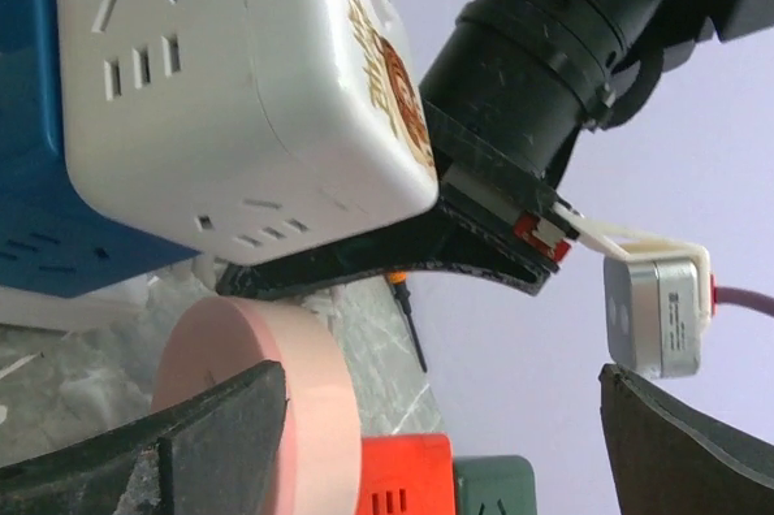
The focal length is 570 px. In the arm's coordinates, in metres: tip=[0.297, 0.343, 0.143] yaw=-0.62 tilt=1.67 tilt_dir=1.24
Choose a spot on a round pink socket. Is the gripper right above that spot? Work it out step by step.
Round pink socket: at (232, 332)
Spot straight below the gripper: (306, 410)
Gap right in the picture ≈ -0.019 m
Gap up in the picture ≈ 0.022 m
Picture right, in the arm's axes = (cos(yaw), sin(yaw)) = (cos(-0.62), sin(-0.62)) = (0.814, -0.581)
Picture up, in the arm's axes = (-sin(yaw), cos(yaw)) = (0.581, 0.814)
Move = gap right * picture right + gap up * picture up = -0.019 * (0.814, -0.581) + 0.022 * (0.581, 0.814) = (-0.003, 0.029) m
New position = tip + move = (0.297, 0.343) + (-0.003, 0.029) = (0.294, 0.372) m
Length of the move = sqrt((-0.003)^2 + 0.029^2) = 0.029 m
Lined up (within 0.02 m)? 0.029 >= 0.02, so no
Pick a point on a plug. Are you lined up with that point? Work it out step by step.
Plug: at (251, 91)
Spot straight below the gripper: (306, 410)
Gap right in the picture ≈ -0.081 m
Gap up in the picture ≈ -0.021 m (measured parallel to the ground, though from here the point appears above the landing spot)
Picture right, in the arm's axes = (cos(yaw), sin(yaw)) = (cos(-0.62), sin(-0.62)) = (0.814, -0.581)
Picture up, in the arm's axes = (-sin(yaw), cos(yaw)) = (0.581, 0.814)
Move = gap right * picture right + gap up * picture up = -0.081 * (0.814, -0.581) + (-0.021) * (0.581, 0.814) = (-0.078, 0.030) m
New position = tip + move = (0.297, 0.343) + (-0.078, 0.030) = (0.219, 0.373) m
Length of the move = sqrt((-0.078)^2 + 0.030^2) = 0.084 m
Lined up (within 0.02 m)? 0.084 >= 0.02, so no
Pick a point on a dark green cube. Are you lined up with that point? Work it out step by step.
Dark green cube: at (496, 490)
Spot straight below the gripper: (306, 410)
Gap right in the picture ≈ 0.105 m
Gap up in the picture ≈ 0.046 m (measured parallel to the ground, though from here the point appears below the landing spot)
Picture right, in the arm's axes = (cos(yaw), sin(yaw)) = (cos(-0.62), sin(-0.62)) = (0.814, -0.581)
Picture up, in the arm's axes = (-sin(yaw), cos(yaw)) = (0.581, 0.814)
Move = gap right * picture right + gap up * picture up = 0.105 * (0.814, -0.581) + 0.046 * (0.581, 0.814) = (0.112, -0.024) m
New position = tip + move = (0.297, 0.343) + (0.112, -0.024) = (0.409, 0.319) m
Length of the move = sqrt(0.112^2 + (-0.024)^2) = 0.115 m
Lined up (within 0.02 m)? 0.115 >= 0.02, so no
